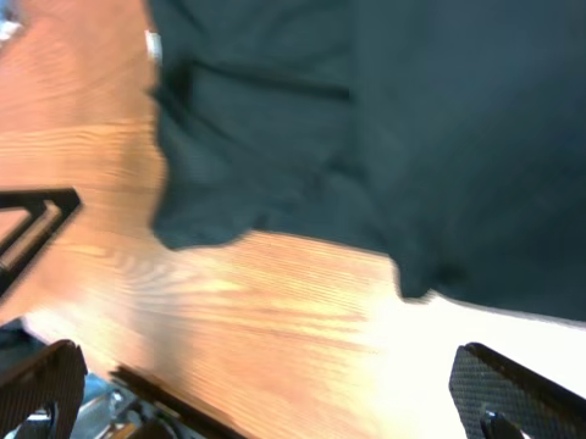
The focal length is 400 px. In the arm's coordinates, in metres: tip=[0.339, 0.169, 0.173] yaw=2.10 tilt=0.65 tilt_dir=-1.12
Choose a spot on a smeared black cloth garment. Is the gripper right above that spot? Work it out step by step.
Smeared black cloth garment: at (426, 132)
Where the gripper would land: (444, 199)
Error right in the image ≈ -0.013 m
Error up in the image ≈ 0.034 m
Image right, in the arm's axes = (cos(yaw), sin(yaw)) = (cos(2.10), sin(2.10)) = (-0.505, 0.863)
Image up, in the arm's axes = (-sin(yaw), cos(yaw)) = (-0.863, -0.505)
Move = error right * image right + error up * image up = -0.013 * (-0.505, 0.863) + 0.034 * (-0.863, -0.505) = (-0.023, -0.028) m
Goal = tip + move = (0.339, 0.169) + (-0.023, -0.028) = (0.316, 0.141) m
Distance to move = sqrt((-0.023)^2 + (-0.028)^2) = 0.036 m
Lined up (within 0.02 m)? 0.036 >= 0.02, so no
